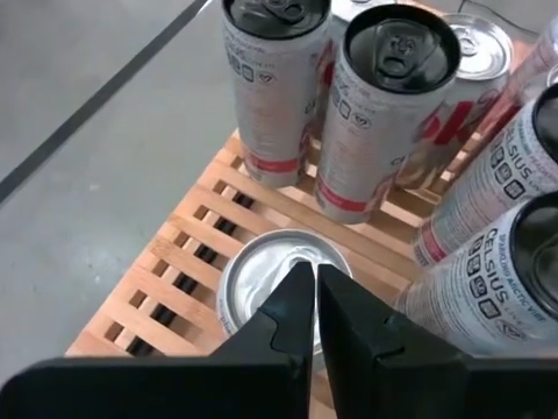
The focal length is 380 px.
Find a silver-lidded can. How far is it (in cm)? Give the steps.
Location: (259, 279)
Edge pixels: (216, 299), (330, 244)
Span in the image = √((330 − 216)² + (299 − 244)²) = 127 px
Actual span ≈ 5.3 cm
Distance = focal length × actual span / span in the image = 380 × 5.3 / 127 = 15.9 cm
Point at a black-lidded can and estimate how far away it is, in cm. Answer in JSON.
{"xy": [544, 274], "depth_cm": 12.6}
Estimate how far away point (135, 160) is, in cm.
148.4
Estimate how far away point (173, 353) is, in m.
0.26
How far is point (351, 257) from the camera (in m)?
0.29
